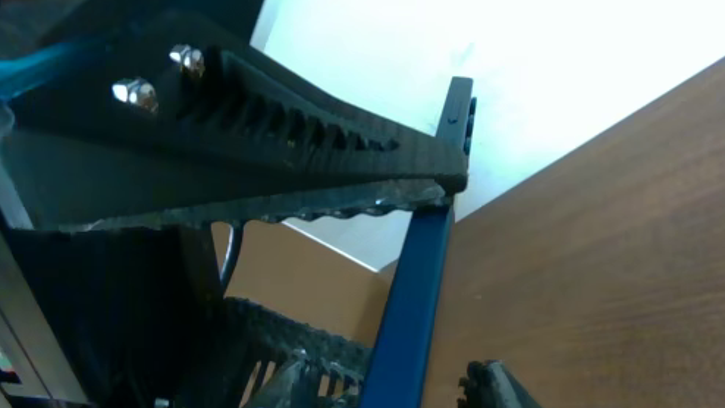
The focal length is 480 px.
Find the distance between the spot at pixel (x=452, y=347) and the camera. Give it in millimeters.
about 556 millimeters

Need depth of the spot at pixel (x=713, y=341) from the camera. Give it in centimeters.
about 28.1 centimeters

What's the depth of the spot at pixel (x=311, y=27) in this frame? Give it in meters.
about 0.547 meters

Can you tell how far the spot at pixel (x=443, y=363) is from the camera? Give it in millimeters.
about 552 millimeters

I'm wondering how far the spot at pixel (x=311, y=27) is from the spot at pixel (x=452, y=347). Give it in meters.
about 0.405 meters

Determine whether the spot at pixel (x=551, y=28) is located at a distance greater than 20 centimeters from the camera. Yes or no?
yes

